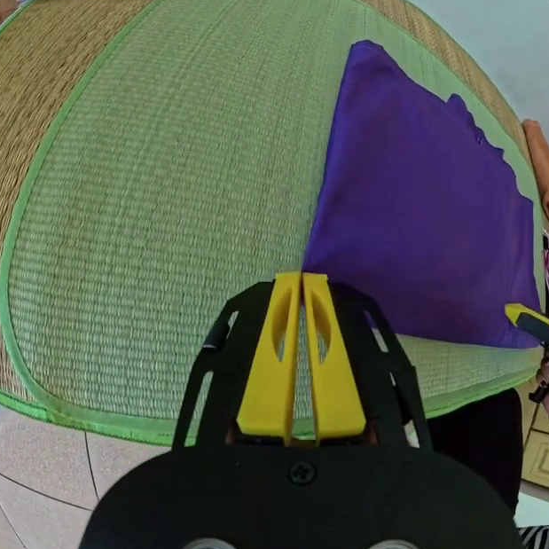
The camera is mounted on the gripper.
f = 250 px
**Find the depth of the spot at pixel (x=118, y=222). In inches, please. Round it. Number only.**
7

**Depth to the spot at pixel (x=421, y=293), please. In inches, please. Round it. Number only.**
11

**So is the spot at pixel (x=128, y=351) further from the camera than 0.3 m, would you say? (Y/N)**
N

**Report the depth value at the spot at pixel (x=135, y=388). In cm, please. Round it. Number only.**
18

